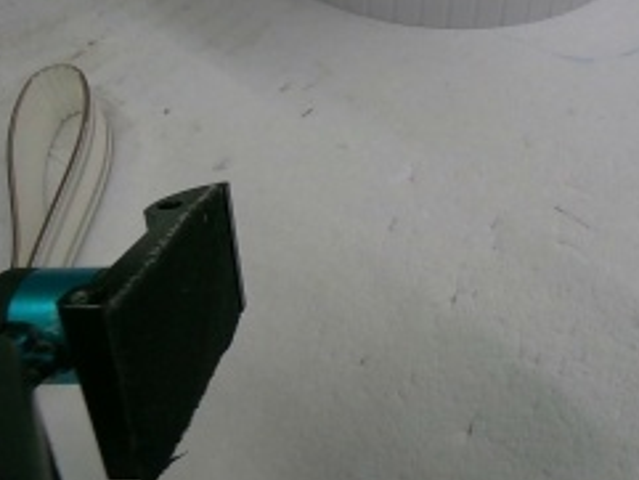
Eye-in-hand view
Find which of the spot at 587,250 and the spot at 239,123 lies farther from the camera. The spot at 239,123.
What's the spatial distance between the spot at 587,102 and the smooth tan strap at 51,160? 163 millimeters.
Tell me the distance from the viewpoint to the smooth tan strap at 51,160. 177 millimeters.
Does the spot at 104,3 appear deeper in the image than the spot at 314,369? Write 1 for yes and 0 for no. 1
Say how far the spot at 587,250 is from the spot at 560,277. 12 millimeters.
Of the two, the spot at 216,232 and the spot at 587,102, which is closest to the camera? The spot at 216,232.
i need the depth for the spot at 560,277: 140 millimeters.
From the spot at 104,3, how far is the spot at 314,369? 171 millimeters.
